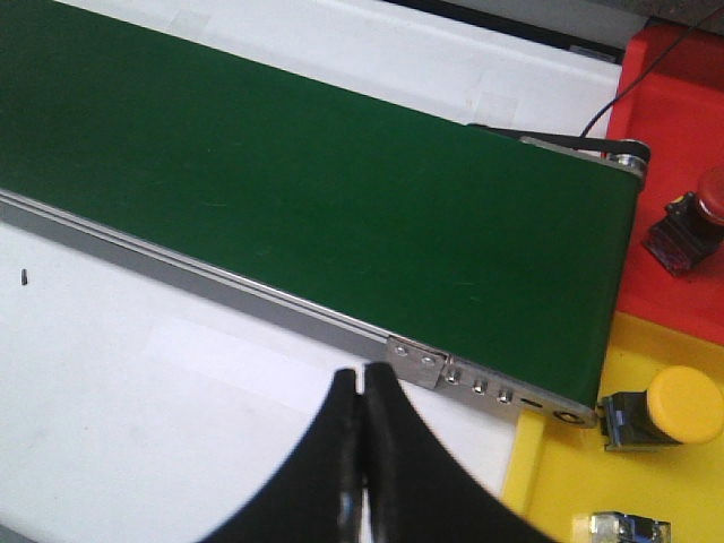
> What left/right and up/down correction puts the red tray @ (672,112) dead ahead of the jaws?
Move 24.8 cm right and 2.4 cm up.
> How far is the yellow button @ (684,402) from me, looking through this camera?
I'd estimate 27.1 cm.
> How should I move, left or right, to get my gripper in line with the yellow button @ (684,402)?
Pretty sure it's right.
